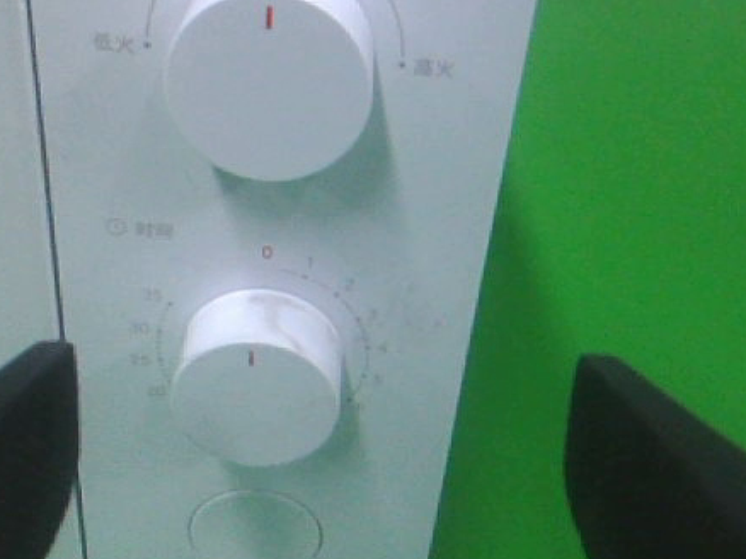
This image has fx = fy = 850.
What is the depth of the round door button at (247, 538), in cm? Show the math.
Actual size ≈ 3.4 cm
Endpoints: (189, 538), (321, 538)
Size in the image = 321 - 189 = 132 px
Depth = focal length * actual size / size in the image = 850 * 3.4 / 132 = 21.9 cm
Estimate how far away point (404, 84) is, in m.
0.16
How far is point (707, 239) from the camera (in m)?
0.44
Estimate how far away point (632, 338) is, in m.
0.37
